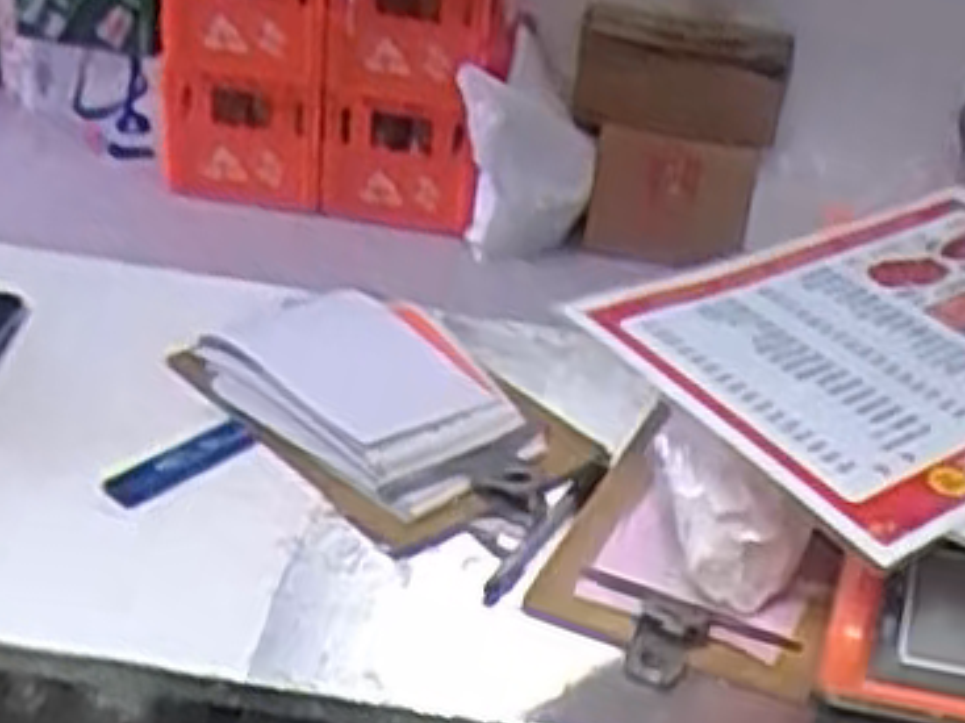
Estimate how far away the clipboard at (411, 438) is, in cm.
94.7
